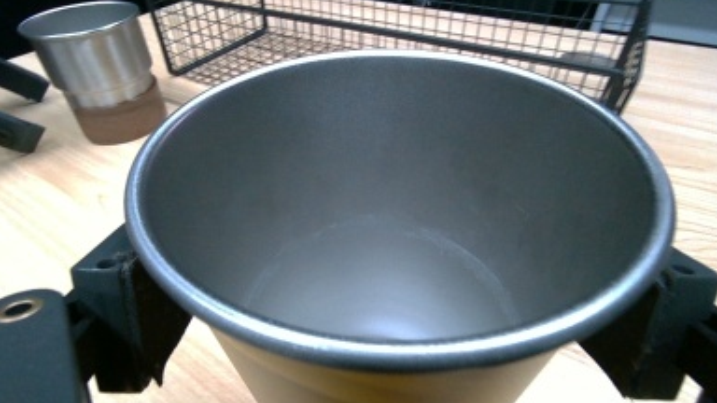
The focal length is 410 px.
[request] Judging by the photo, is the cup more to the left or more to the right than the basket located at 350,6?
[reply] left
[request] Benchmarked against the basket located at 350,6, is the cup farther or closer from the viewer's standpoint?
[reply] closer
